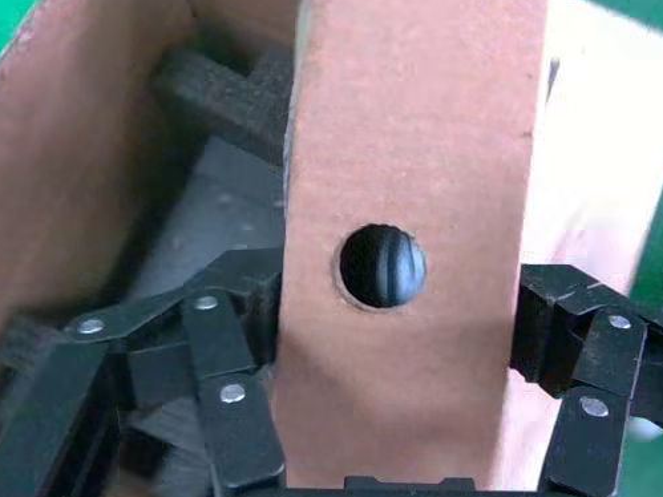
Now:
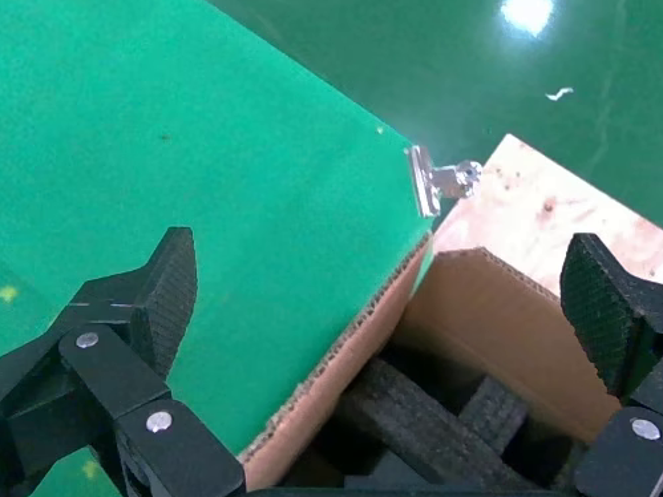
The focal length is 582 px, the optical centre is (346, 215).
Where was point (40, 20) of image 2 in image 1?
out of view
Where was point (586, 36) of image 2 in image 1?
out of view
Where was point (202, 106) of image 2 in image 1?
out of view
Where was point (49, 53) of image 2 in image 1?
out of view
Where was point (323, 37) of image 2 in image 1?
out of view
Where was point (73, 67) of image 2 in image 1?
out of view
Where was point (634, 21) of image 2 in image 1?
out of view
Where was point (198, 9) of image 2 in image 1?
out of view
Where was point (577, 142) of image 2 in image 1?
out of view
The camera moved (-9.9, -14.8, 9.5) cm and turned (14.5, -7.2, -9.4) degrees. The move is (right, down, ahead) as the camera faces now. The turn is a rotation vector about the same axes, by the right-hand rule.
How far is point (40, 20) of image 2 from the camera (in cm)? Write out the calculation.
Same point in image 1: out of view, so can't triangulate
Depth by eye ≈ 61.5 cm
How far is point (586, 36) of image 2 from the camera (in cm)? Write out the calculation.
Same point in image 1: out of view, so can't triangulate
Depth by eye ≈ 60.6 cm
